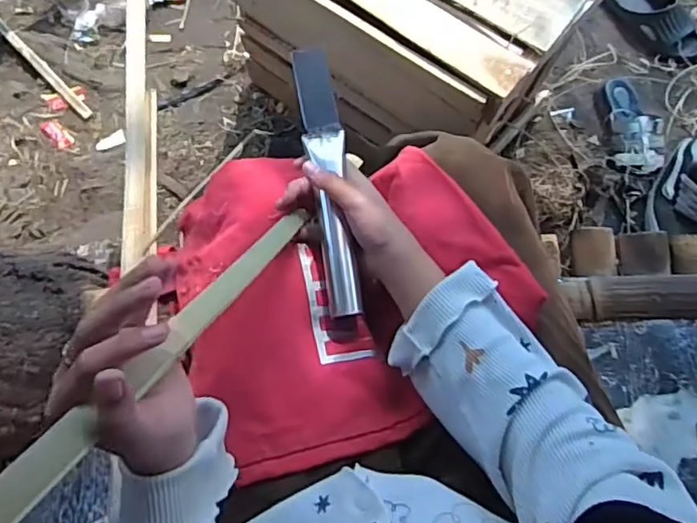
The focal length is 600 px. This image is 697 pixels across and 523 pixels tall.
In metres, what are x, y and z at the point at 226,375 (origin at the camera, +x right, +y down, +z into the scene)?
(-0.104, 0.093, 0.538)

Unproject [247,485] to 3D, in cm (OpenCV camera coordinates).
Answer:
(-7.9, 17.1, 51.1)

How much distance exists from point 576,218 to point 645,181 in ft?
0.522

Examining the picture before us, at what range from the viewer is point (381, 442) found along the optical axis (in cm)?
53.8

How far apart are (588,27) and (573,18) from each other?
0.552 m

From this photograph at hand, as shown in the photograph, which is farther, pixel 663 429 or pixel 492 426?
pixel 663 429

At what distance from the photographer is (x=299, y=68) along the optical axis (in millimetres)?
583

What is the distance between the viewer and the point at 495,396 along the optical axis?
47.3 centimetres

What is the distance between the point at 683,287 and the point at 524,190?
18.2 cm

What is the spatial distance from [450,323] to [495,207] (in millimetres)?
155

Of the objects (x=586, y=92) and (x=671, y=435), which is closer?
(x=671, y=435)

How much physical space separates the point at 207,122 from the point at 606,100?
81.5 cm

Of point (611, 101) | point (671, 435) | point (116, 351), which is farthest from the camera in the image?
point (611, 101)

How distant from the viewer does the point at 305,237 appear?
578 millimetres

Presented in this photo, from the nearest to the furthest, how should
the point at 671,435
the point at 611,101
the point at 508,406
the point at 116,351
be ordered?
the point at 116,351 → the point at 508,406 → the point at 671,435 → the point at 611,101

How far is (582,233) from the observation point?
65.7 centimetres

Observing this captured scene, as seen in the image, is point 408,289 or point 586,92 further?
point 586,92

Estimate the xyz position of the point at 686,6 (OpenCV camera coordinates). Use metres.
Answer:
(0.738, -0.558, 1.246)

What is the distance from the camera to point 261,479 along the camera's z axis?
0.512m

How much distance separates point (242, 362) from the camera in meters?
0.540

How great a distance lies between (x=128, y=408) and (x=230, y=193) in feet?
1.064

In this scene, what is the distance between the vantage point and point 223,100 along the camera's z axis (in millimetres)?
1240

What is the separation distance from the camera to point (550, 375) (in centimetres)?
47.1
